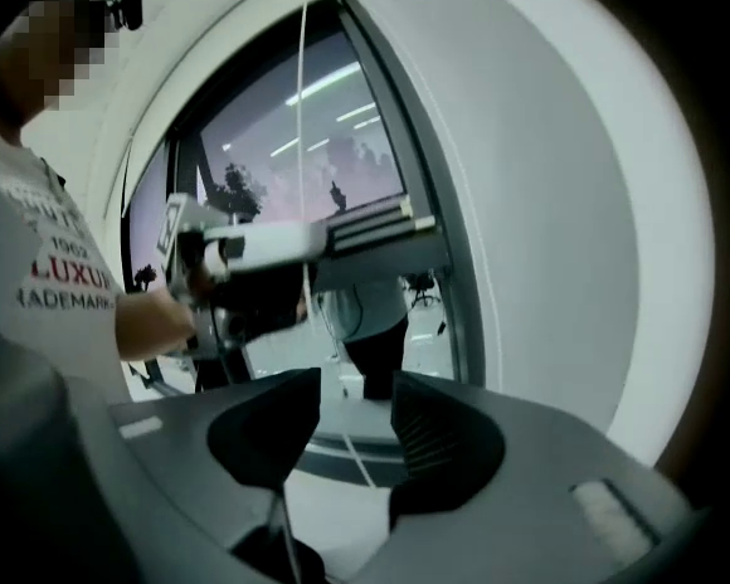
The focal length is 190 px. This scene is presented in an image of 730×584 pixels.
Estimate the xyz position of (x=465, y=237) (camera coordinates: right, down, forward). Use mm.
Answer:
(149, -79, 258)

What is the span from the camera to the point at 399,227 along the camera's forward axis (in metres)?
0.31

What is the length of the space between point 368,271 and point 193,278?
273 millimetres

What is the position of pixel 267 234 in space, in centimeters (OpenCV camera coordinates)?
(-6.7, -3.9, 11.8)

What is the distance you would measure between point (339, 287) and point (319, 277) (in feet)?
0.16

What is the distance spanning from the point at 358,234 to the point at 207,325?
0.27 m

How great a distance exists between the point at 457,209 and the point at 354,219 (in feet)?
0.59

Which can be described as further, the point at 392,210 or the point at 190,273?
the point at 392,210

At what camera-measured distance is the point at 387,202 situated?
31.8 cm

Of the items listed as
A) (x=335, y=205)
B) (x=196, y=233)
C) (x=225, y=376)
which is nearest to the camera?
(x=196, y=233)

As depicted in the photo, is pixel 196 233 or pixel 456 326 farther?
pixel 456 326

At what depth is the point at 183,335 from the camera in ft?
0.50

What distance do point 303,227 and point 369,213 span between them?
234mm

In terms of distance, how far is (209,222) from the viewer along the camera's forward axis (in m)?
0.14

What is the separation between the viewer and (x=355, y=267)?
14.06 inches

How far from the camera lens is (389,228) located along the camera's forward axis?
316 millimetres

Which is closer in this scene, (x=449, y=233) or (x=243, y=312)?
(x=243, y=312)

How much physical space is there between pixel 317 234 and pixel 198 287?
0.12 metres

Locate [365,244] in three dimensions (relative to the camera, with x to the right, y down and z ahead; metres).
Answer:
(0.002, -0.086, 0.338)

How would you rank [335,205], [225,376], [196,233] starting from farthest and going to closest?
[225,376] → [335,205] → [196,233]

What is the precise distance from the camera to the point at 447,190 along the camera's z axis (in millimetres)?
252

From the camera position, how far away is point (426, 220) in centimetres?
29.4

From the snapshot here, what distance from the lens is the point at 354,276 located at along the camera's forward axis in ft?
1.18
